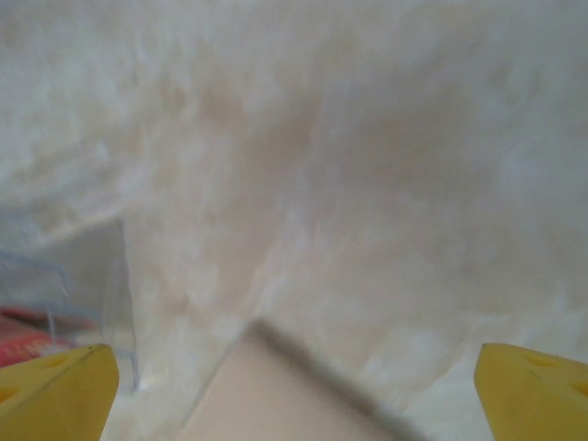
| the spot at pixel x=124, y=378 camera depth | 225 millimeters |
| the spot at pixel x=168, y=129 depth estimate | 256 millimeters |
| depth reading for the spot at pixel x=220, y=193 | 228 millimeters |
